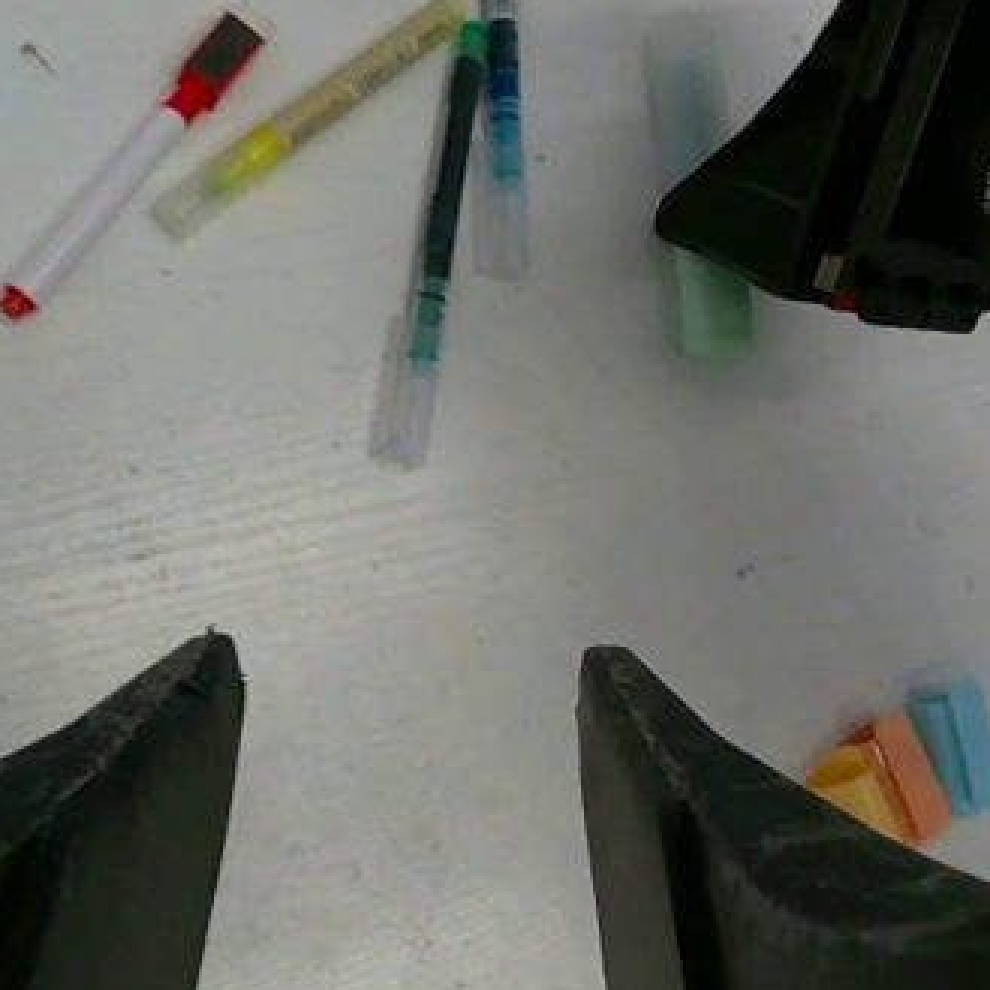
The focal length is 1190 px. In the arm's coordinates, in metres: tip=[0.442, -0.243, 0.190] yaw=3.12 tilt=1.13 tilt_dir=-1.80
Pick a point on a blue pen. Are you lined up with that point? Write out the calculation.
Blue pen: at (507, 224)
Going straight down, the gripper lands at: (161, 724)
Error right in the picture ≈ 0.095 m
Error up in the picture ≈ 0.152 m
Picture right, in the arm's axes = (cos(yaw), sin(yaw)) = (cos(3.12), sin(3.12)) = (-1.000, 0.022)
Picture up, in the arm's axes = (-sin(yaw), cos(yaw)) = (-0.022, -1.000)
Move = error right × picture right + error up × picture up = 0.095 × (-1.000, 0.022) + 0.152 × (-0.022, -1.000) = (-0.098, -0.150) m
Goal = tip + move = (0.442, -0.243) + (-0.098, -0.150) = (0.344, -0.393) m
Distance to move = √((-0.098)² + (-0.150)²) = 0.179 m
Lined up (within 0.02 m)? 0.179 ≥ 0.02, so no
